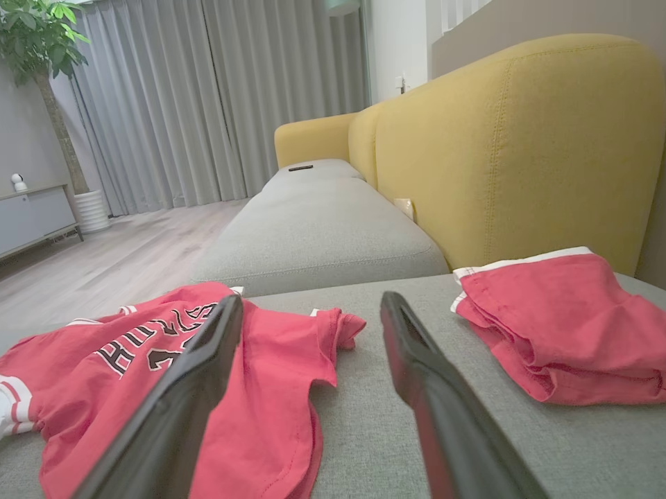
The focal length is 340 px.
Depth comparison of the surface at (x=154, y=74) and the surface at (x=655, y=182): the farther is the surface at (x=154, y=74).
The distance between the lens and the surface at (x=1, y=165) is 96.8 in.
Between the surface at (x=203, y=28) and the surface at (x=1, y=165), the distance is 85.3 in.
From the lens, the surface at (x=203, y=28) is about 131.2 in away.
